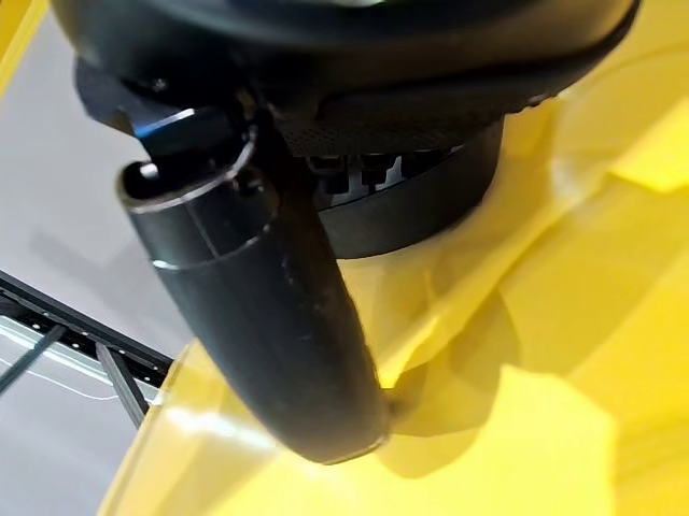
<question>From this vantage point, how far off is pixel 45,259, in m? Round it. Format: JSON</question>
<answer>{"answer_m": 0.64}</answer>
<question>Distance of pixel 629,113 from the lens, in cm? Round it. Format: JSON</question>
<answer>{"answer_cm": 13}</answer>
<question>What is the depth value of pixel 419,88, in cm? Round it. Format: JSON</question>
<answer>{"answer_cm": 5}</answer>
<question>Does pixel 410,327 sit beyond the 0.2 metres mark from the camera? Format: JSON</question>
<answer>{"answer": false}</answer>
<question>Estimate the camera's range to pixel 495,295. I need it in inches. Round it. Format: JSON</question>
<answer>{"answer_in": 5}</answer>
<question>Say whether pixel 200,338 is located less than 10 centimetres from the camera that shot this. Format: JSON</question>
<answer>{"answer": true}</answer>
